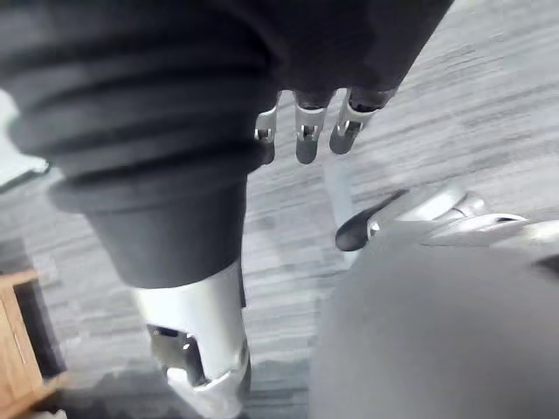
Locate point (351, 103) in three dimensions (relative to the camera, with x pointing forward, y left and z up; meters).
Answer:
(0.145, -0.043, 0.063)

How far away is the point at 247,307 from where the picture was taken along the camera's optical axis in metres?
0.643

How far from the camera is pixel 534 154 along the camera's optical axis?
0.456 metres

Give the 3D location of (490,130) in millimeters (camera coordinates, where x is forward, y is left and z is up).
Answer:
(471, -388, 157)

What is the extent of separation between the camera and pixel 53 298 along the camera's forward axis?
83.3 centimetres

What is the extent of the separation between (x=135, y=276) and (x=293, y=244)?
538 millimetres

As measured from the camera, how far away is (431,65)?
1.596 feet

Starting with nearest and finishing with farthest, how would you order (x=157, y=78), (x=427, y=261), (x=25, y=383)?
1. (x=157, y=78)
2. (x=427, y=261)
3. (x=25, y=383)

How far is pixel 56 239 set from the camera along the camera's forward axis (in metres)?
0.798

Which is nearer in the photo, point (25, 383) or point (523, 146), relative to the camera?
point (523, 146)

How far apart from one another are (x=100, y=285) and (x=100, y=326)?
5.17 inches

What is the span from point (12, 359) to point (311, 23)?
105.7 cm

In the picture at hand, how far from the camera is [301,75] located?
0.261 ft

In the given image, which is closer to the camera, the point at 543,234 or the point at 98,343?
the point at 543,234

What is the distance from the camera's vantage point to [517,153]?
463 mm

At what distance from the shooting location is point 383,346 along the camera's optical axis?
0.085 m

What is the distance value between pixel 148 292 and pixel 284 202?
531 millimetres

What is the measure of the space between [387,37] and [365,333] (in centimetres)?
9.4

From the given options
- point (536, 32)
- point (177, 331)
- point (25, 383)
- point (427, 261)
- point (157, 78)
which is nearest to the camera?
point (157, 78)

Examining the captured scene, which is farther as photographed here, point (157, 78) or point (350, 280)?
point (350, 280)

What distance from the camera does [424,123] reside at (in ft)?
1.634

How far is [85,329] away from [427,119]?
1.053 metres

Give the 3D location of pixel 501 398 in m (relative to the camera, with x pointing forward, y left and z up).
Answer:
(0.070, -0.062, -0.049)
